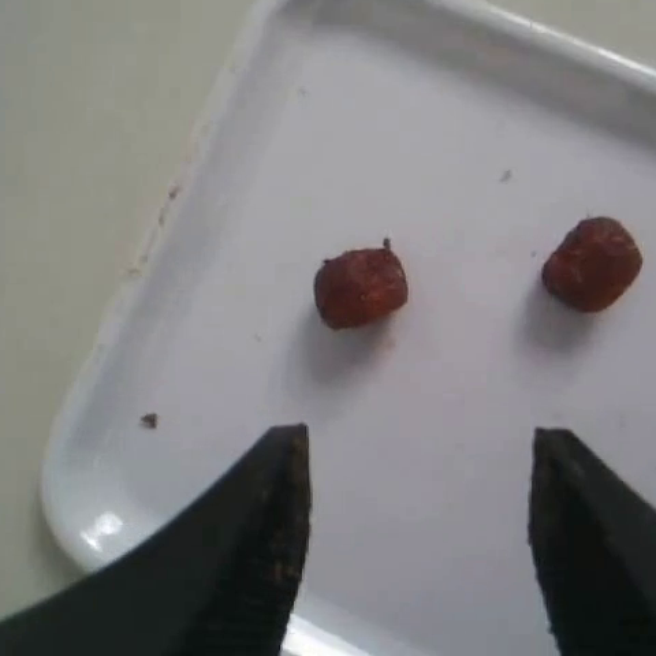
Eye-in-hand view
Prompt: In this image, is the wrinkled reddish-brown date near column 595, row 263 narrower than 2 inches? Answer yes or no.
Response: Yes.

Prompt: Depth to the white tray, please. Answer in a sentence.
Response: It's roughly 7.9 inches from the lens.

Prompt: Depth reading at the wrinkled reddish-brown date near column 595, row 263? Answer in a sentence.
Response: It's roughly 6.8 inches from the lens.

